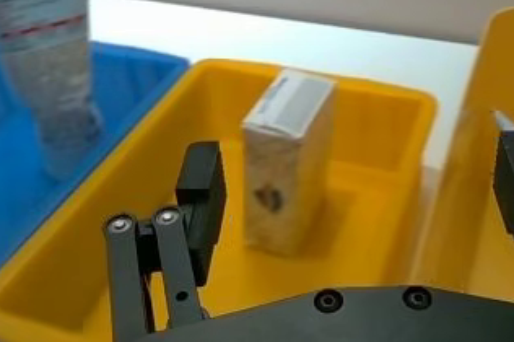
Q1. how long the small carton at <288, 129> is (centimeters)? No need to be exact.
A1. 11 cm

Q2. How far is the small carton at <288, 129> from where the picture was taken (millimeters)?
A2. 346 mm

